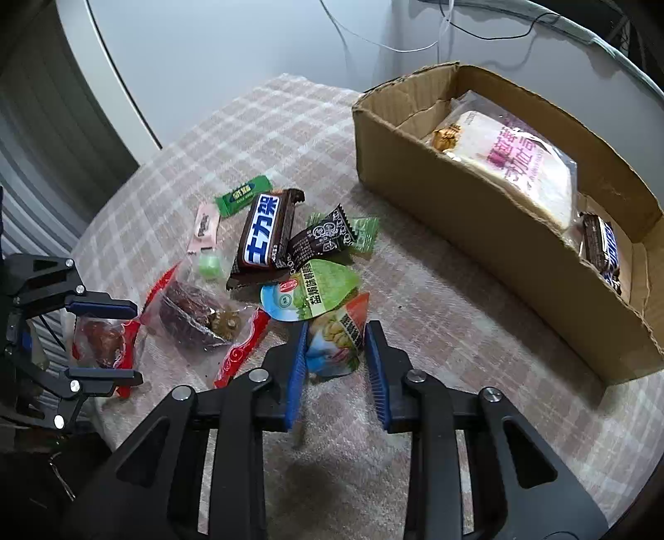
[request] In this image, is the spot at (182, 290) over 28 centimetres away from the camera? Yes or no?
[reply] no
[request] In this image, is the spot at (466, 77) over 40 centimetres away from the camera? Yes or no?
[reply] no
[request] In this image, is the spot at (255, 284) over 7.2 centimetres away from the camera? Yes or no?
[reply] yes
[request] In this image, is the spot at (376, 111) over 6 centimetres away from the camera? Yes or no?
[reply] yes
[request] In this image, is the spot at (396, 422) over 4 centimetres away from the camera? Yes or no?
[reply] yes
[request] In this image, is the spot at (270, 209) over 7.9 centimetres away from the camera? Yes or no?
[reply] yes
